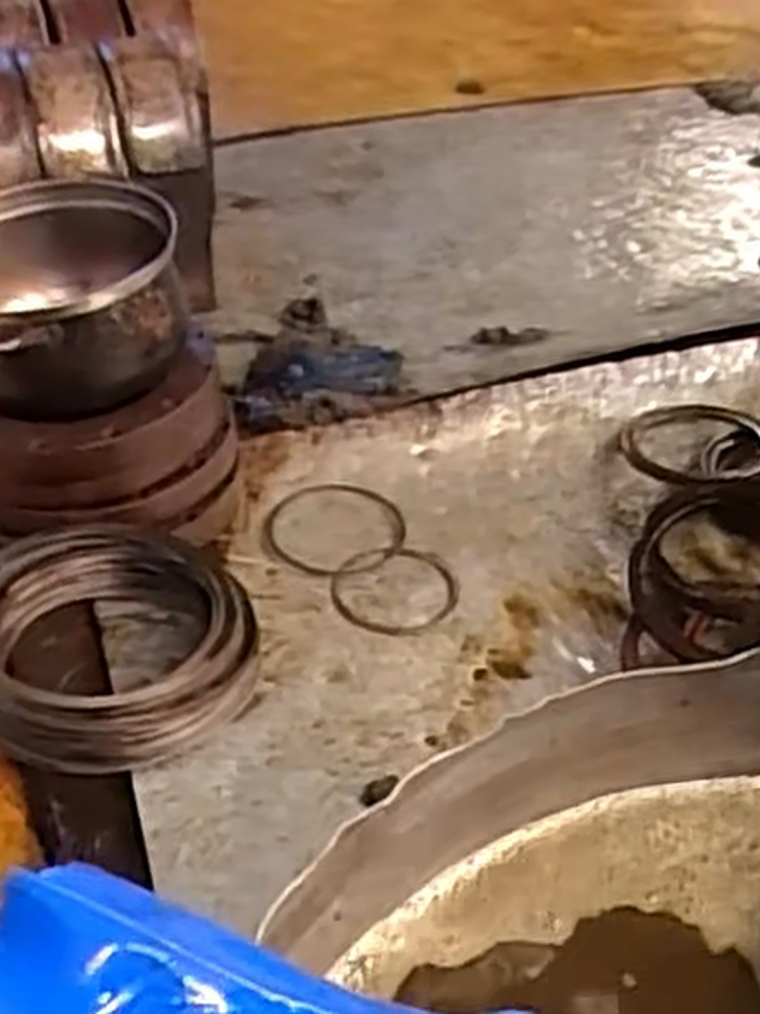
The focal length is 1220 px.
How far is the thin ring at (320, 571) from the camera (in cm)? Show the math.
Opposite edges: (260, 530), (407, 530)
True size ≈ 13.2 cm
Size in the image = 407 − 260 = 147 px
Depth = focal length × true size / size in the image = 1220 × 13.2 / 147 = 109.6 cm
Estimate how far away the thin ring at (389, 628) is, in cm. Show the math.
Opposite edges: (328, 591), (460, 591)
True size ≈ 11.3 cm
Size in the image = 460 − 328 = 132 px
Depth = focal length × true size / size in the image = 1220 × 11.3 / 132 = 104.4 cm
